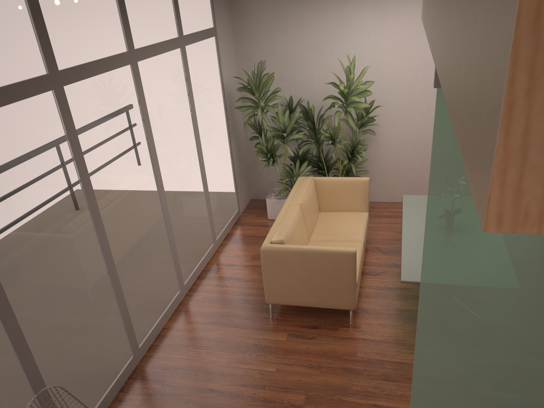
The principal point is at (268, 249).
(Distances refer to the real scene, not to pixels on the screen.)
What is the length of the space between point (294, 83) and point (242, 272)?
2.71 m

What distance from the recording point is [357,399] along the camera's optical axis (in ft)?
12.0

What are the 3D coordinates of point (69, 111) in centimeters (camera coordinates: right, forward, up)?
(-135, 318, 94)

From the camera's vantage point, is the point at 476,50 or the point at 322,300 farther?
the point at 322,300

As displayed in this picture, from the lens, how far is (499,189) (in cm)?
45

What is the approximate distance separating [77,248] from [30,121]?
913 mm

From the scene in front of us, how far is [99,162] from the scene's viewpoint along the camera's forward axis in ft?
11.6

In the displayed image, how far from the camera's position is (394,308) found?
4598 mm

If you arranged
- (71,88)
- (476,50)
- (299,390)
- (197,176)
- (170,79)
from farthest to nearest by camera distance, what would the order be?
(197,176) > (170,79) > (299,390) > (71,88) > (476,50)

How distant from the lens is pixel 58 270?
3155mm

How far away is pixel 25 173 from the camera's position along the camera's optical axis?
112 inches

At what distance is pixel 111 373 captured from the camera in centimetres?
382

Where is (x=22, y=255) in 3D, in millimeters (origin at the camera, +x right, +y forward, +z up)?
(-1495, 2844, -35)

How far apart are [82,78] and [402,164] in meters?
4.46

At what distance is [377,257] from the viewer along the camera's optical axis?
5.46 metres

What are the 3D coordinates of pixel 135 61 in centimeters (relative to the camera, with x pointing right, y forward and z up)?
(-111, 394, 158)

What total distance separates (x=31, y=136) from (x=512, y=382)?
9.45 ft

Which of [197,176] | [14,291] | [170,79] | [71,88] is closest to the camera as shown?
[14,291]

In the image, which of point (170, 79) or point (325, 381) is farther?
point (170, 79)

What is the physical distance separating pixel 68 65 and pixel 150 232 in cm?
160

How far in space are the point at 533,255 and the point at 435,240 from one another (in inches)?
12.3

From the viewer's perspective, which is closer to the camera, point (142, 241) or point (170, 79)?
point (142, 241)

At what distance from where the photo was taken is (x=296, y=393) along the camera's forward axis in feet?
12.3
